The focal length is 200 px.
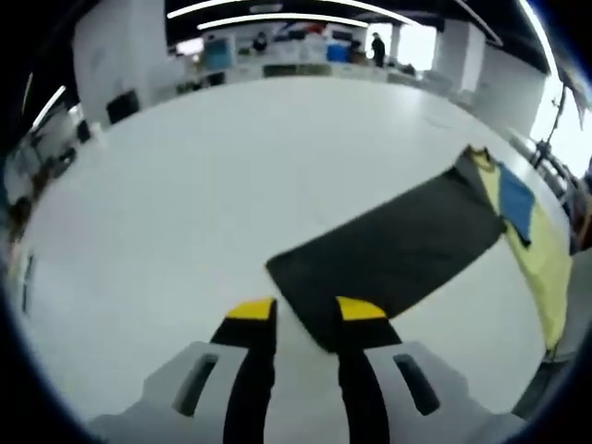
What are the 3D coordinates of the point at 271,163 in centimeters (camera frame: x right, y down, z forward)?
(-4.0, -6.9, 24.5)

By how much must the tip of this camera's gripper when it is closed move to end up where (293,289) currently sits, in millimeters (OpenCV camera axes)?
(-4, 2, 12)

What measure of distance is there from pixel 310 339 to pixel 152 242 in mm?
174

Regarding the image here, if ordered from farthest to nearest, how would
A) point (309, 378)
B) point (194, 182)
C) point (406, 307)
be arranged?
point (194, 182), point (406, 307), point (309, 378)

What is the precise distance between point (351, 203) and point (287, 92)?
19.37 inches

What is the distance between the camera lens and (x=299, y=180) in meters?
0.221

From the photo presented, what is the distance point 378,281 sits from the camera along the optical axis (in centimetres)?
13.9

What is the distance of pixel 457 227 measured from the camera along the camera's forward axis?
0.179 m

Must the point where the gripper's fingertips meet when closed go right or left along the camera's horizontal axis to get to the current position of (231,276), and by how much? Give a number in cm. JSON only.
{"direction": "left", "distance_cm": 5.3}

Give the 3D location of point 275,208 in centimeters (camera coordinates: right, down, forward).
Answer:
(-2.7, -0.8, 19.2)

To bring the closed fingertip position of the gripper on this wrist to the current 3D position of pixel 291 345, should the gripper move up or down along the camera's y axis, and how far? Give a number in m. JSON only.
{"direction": "down", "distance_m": 0.035}

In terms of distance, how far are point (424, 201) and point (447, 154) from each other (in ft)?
0.658

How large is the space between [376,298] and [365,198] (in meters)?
0.110

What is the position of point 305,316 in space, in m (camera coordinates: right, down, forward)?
(0.002, 0.068, 0.123)

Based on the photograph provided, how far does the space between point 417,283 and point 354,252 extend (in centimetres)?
6.2

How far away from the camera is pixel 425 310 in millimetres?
122

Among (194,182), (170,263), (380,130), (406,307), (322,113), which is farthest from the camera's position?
(322,113)

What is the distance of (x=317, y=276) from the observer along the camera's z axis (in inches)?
5.63

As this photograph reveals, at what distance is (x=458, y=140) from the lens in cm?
37.4

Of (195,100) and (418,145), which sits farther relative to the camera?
(195,100)

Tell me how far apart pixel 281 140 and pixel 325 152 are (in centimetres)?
7.3

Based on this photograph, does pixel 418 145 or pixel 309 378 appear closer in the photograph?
pixel 309 378

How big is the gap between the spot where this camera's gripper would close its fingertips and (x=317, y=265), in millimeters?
31

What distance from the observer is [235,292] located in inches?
5.27

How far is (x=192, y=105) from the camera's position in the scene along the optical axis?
0.480m

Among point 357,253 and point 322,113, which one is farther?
point 322,113

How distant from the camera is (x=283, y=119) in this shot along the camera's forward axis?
34.7cm
